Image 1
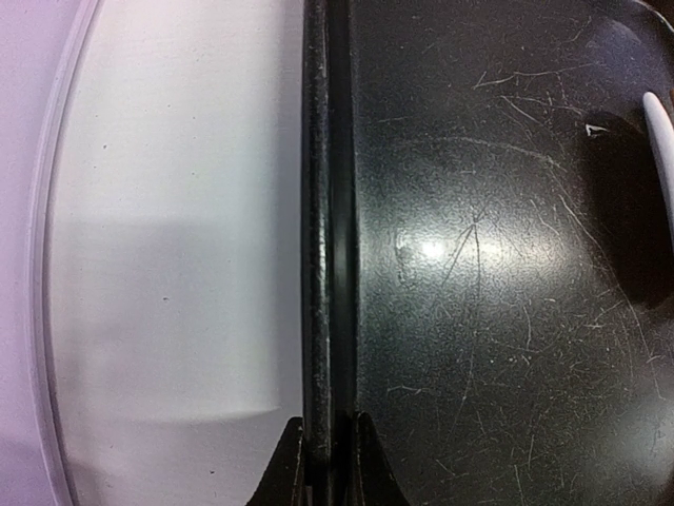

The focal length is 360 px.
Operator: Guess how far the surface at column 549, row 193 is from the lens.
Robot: 104 millimetres
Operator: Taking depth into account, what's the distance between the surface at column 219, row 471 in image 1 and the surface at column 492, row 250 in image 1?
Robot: 112 millimetres
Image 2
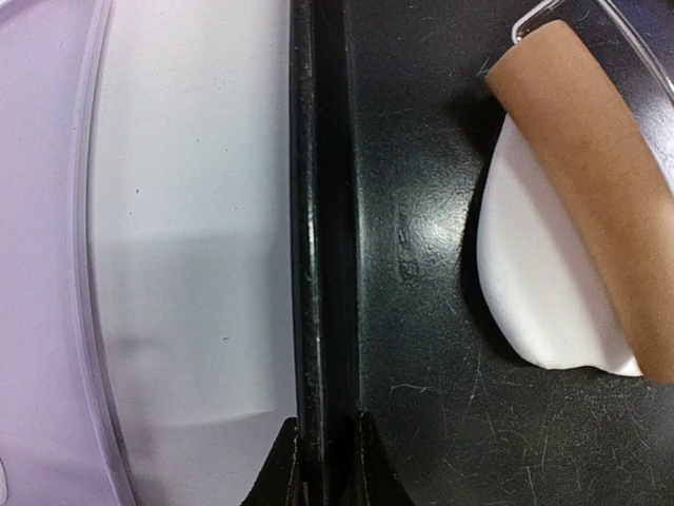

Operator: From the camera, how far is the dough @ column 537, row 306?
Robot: 85 millimetres
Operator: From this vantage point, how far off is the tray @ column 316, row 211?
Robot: 78 millimetres
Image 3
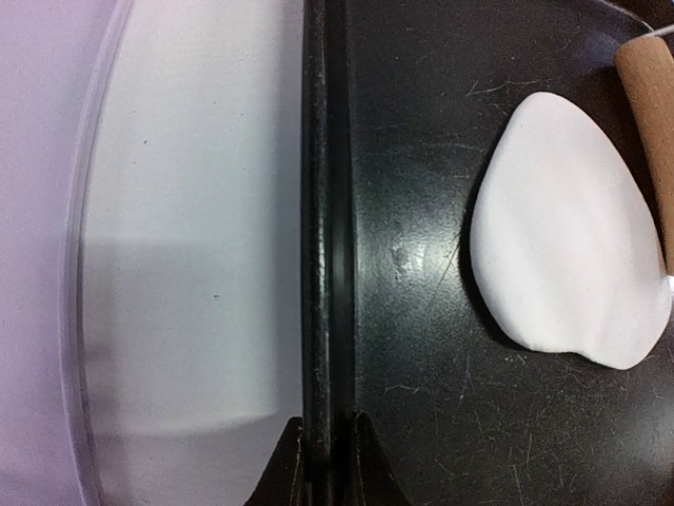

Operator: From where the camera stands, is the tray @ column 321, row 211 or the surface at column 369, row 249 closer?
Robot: the tray @ column 321, row 211
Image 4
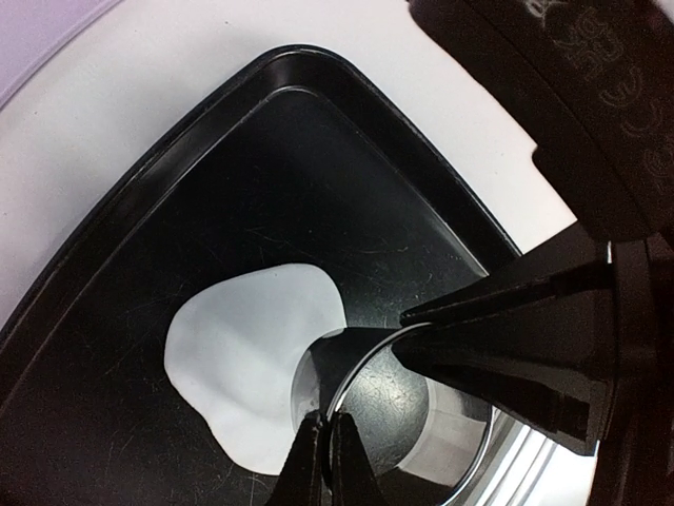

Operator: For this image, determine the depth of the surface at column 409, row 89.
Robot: 225 millimetres
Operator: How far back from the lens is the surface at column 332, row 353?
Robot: 121 millimetres
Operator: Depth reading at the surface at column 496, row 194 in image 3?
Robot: 106 millimetres
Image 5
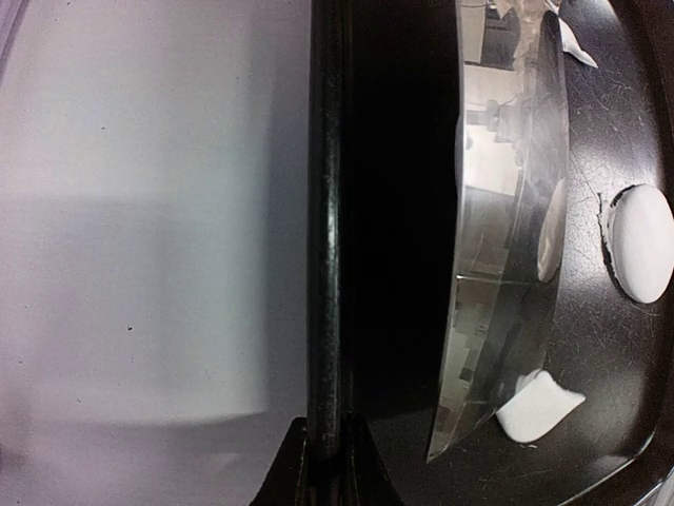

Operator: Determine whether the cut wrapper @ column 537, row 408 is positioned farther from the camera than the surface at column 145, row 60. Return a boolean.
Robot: true
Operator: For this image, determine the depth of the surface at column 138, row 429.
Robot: 92 millimetres
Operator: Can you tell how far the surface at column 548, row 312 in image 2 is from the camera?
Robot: 85 millimetres
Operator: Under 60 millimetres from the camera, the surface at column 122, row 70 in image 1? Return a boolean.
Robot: false
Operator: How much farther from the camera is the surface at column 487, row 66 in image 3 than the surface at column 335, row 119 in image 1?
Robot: 23 millimetres
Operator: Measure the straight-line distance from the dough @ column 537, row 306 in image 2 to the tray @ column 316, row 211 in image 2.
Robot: 65 millimetres
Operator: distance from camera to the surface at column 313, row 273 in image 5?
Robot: 79 millimetres
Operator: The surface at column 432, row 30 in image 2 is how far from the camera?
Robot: 98 millimetres
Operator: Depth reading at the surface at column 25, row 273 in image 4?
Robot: 136 millimetres
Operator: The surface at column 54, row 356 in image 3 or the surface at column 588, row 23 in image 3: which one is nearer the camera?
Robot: the surface at column 54, row 356 in image 3
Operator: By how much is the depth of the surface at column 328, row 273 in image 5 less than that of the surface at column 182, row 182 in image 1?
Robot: 26 millimetres
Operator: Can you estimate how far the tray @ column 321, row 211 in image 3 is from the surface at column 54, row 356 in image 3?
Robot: 106 millimetres
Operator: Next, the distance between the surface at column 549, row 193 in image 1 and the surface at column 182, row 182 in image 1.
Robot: 119 millimetres
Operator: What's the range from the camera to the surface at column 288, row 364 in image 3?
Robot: 103 millimetres
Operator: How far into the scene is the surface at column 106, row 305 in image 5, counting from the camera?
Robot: 91 millimetres
